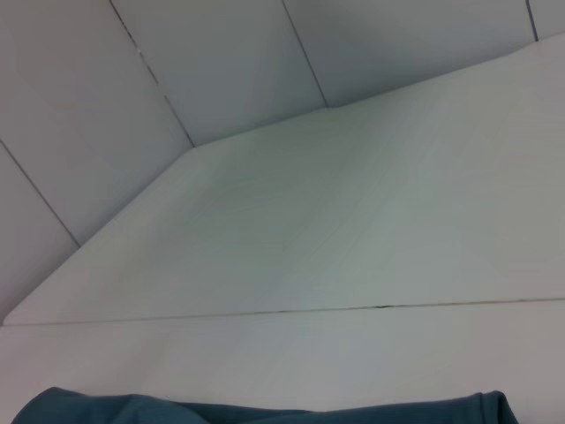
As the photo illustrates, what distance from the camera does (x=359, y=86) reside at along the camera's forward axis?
1008 mm

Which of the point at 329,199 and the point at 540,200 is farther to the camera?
the point at 329,199

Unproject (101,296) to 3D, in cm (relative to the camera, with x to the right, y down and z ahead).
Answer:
(-27.4, 12.1, 79.3)

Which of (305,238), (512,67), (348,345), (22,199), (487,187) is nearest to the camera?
(348,345)

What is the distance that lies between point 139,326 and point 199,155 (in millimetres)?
617

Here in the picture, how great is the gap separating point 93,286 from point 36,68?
1.476 feet

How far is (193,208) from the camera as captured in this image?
0.93 meters

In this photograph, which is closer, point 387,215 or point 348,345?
point 348,345

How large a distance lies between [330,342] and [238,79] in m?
0.77

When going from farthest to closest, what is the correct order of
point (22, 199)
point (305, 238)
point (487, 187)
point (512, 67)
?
point (22, 199)
point (512, 67)
point (305, 238)
point (487, 187)

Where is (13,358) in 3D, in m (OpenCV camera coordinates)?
(-0.382, 0.201, 0.754)

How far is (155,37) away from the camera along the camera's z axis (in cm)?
114.2

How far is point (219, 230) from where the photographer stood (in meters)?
0.79

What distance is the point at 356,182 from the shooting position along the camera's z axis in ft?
2.34

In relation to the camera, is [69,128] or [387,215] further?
[69,128]

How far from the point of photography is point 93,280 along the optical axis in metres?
0.86

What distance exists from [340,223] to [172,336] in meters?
0.23

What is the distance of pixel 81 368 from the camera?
0.63 m

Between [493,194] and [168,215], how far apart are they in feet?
1.95

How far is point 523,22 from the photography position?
2.735 ft

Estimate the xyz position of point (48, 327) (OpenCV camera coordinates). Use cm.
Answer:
(-34.7, 16.4, 78.6)

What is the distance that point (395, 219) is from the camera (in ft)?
1.93

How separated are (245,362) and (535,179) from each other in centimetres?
33.2
